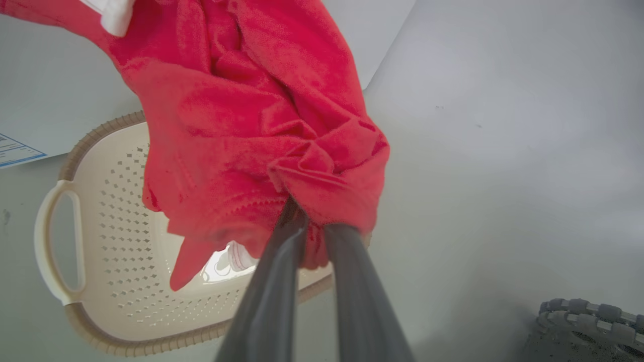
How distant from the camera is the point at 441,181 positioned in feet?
1.55

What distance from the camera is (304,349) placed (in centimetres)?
35.5

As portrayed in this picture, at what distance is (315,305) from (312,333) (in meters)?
0.04

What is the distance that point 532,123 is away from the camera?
550mm

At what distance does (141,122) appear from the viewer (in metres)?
0.27

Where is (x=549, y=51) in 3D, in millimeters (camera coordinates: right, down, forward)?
(638, -344, 653)

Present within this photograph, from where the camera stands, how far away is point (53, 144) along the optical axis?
13.79 inches

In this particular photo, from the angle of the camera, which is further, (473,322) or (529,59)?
(529,59)

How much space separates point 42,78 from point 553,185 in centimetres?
83.5

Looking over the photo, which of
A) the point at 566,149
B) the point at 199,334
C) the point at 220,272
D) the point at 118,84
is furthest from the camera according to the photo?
the point at 566,149

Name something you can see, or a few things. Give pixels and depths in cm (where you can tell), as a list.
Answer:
- clothes (251, 126)
- basket (121, 201): 27.8 cm

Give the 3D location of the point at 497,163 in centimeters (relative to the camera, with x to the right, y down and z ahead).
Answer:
(36.6, -2.2, 50.2)

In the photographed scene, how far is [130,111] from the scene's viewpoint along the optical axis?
1.101ft

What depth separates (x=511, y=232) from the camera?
45.8 cm

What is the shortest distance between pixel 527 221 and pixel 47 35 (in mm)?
734

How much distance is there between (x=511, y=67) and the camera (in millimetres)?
604

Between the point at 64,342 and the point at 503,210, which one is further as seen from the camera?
the point at 503,210

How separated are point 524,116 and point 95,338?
2.585 feet
